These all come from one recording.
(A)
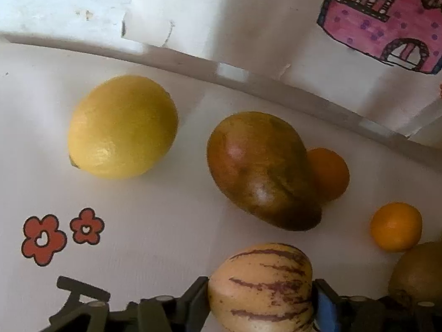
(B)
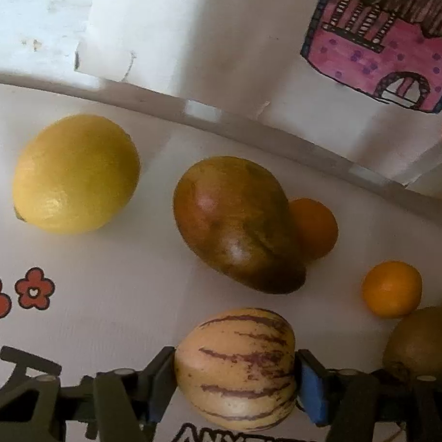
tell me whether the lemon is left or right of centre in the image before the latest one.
left
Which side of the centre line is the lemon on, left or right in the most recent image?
left
